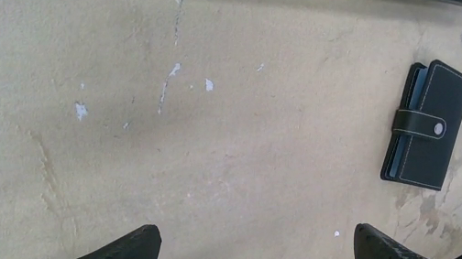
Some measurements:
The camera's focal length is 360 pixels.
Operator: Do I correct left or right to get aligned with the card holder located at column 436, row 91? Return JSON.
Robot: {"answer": "right"}
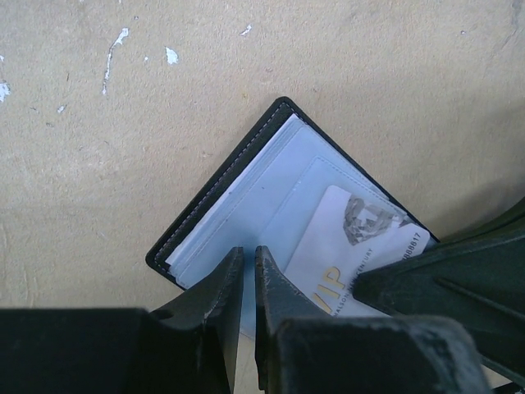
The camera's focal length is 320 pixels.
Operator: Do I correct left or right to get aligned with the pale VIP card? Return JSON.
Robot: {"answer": "right"}
